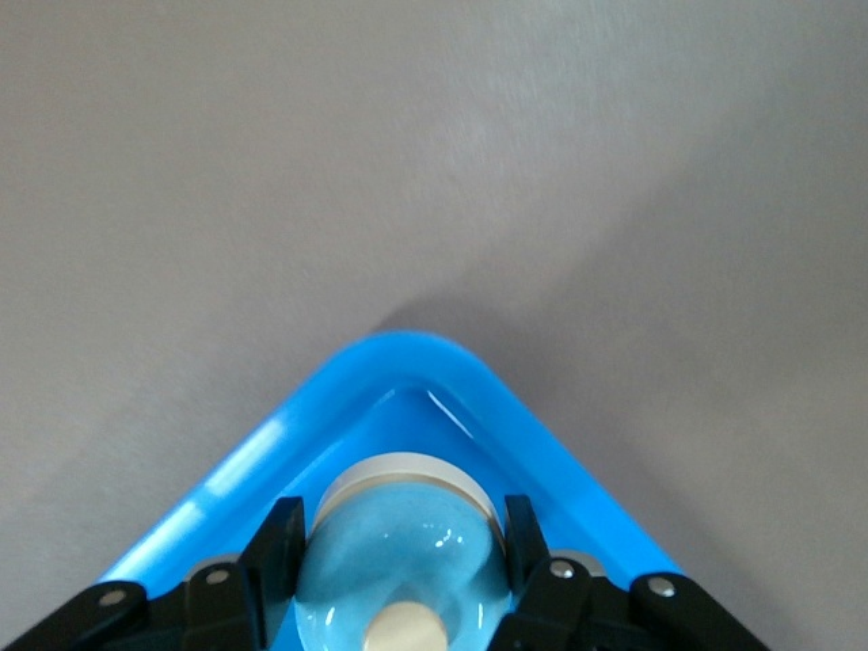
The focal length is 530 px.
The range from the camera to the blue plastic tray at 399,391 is 7.9 in.
